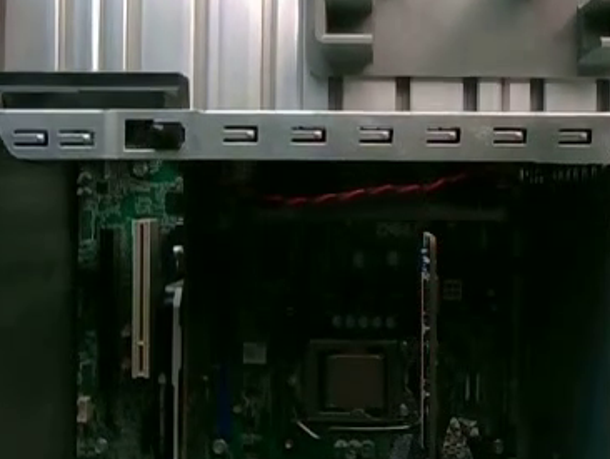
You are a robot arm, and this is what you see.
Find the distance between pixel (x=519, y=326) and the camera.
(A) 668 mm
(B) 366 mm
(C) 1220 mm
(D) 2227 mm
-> B
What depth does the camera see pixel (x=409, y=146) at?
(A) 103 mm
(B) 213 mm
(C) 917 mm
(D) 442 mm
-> B
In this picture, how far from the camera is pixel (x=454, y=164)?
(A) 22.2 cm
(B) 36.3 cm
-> A
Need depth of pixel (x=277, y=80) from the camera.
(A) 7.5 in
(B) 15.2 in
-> B
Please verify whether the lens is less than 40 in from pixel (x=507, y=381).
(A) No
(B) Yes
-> B
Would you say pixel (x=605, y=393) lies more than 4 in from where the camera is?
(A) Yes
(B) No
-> A
